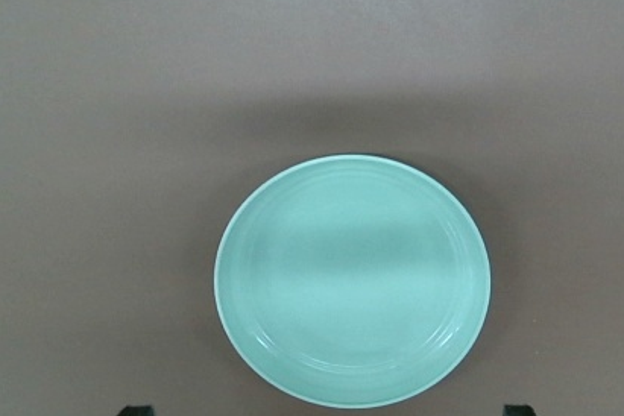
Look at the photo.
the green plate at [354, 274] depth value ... 44.2 cm
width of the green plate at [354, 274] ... 19.7 cm
